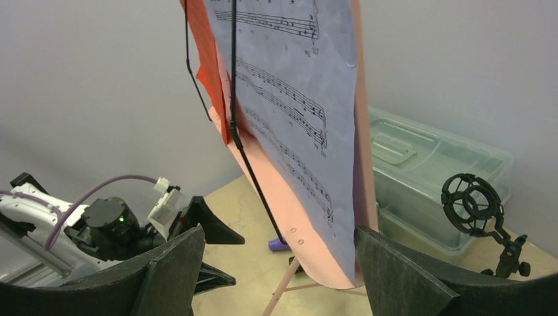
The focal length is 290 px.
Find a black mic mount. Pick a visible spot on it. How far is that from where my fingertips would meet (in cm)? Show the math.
Where the fingertips would meet: at (279, 232), depth ≈ 14.6 cm
Black mic mount: at (477, 210), depth ≈ 43.0 cm
Forward = object depth - fingertip depth = 43.0 - 14.6 = 28.4 cm
Right of the fingertips ≈ 29.6 cm
Down from the fingertips ≈ 3.9 cm
Straight-line distance = √(forward² + right² + down²) = √(28.4² + 29.6² + 3.9²) = 41.2 cm
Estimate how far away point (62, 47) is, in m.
0.663
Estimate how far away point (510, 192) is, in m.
0.579
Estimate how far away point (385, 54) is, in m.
0.710
